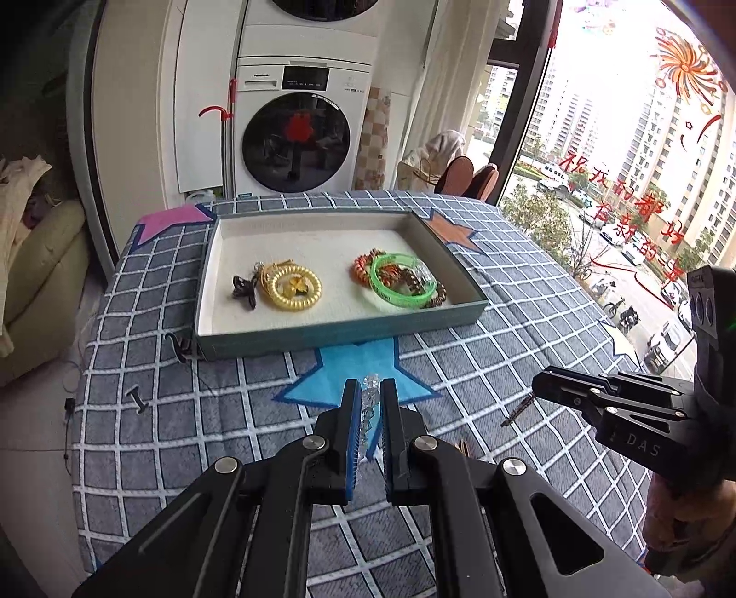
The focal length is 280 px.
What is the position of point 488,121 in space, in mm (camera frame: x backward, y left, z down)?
(-1130, -606, -1000)

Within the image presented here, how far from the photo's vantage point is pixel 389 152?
4.536 ft

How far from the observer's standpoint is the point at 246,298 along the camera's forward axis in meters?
0.277

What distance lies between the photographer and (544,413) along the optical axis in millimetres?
240

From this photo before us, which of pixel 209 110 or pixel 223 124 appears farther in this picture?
pixel 223 124

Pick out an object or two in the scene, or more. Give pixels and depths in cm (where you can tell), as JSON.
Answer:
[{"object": "orange coil hair tie", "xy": [364, 267]}, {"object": "white washing machine", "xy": [299, 124], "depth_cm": 100.3}, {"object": "yellow coil hair tie", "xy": [291, 288]}, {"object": "green bangle", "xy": [403, 281]}, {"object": "flat box", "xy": [331, 334], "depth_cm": 24.3}]

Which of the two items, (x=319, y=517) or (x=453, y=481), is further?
(x=319, y=517)

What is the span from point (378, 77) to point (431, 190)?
0.717 m

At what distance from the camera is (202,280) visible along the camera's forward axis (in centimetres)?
23.8

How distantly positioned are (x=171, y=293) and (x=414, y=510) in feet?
1.053

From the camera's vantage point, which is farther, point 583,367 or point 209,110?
point 209,110

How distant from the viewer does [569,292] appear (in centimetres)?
42.7

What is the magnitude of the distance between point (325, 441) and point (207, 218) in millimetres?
435

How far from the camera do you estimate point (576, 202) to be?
833mm

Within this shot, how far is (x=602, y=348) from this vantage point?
1.099 feet

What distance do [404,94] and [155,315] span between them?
159.6cm

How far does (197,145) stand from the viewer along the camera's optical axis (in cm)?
88.4

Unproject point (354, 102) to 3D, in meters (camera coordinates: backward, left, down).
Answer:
(-1.031, 0.074, -0.966)
